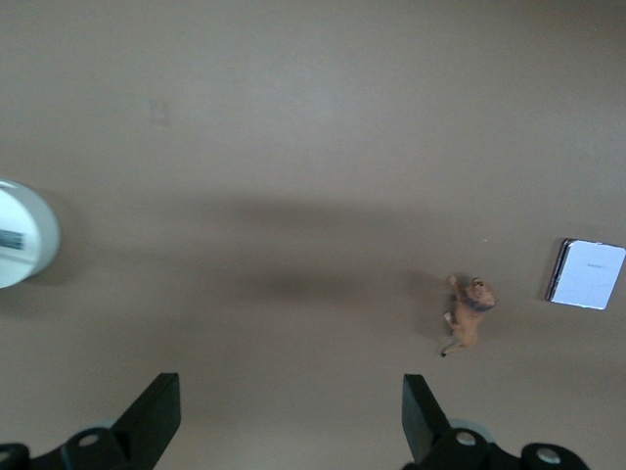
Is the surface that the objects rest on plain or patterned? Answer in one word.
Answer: Plain
Measure how far the spot at pixel x=351, y=180 and the spot at pixel x=223, y=168 are from each other. Measure in centimetres. Round it.
Answer: 15 cm
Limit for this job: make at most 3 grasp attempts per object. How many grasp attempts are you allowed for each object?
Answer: At most 3 attempts
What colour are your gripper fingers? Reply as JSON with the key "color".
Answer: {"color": "black"}
How far is the spot at pixel x=610, y=21 away from the lion at x=469, y=313? Measure in centimetres. Round it.
Answer: 36 cm
Measure the straight-line distance from the spot at pixel x=513, y=318 to the spot at x=587, y=275. Measure in centimetres. Round it.
Answer: 11 cm
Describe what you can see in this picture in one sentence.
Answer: A small brown animal figurine, a white round object and a pale rectangular object lie spread out on a plain greyish surface, with two dark gripper fingers at the bottom edge.
